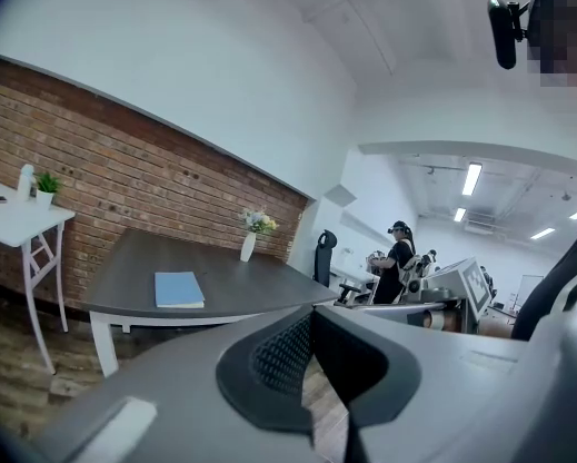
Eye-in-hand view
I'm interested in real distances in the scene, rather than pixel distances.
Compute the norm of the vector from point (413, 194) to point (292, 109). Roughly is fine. 4.5 m
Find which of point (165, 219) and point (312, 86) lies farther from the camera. point (312, 86)
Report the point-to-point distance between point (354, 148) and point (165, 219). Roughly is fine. 1.7 m
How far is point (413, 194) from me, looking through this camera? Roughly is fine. 4.0 m
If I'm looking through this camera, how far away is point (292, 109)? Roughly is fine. 1.2 m
